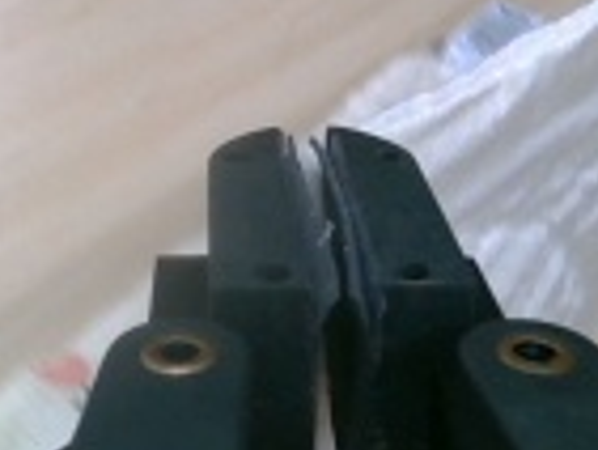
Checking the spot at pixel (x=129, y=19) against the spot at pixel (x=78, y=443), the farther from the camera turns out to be the spot at pixel (x=129, y=19).
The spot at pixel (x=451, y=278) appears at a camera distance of 80 millimetres.
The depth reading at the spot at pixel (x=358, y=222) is 90 millimetres.
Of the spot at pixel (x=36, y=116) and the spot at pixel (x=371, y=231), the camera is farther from the spot at pixel (x=36, y=116).
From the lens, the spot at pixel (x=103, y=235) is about 337 millimetres away.
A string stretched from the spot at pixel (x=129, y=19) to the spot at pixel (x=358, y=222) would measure 364 millimetres.
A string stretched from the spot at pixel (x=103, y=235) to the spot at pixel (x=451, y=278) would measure 271 millimetres.
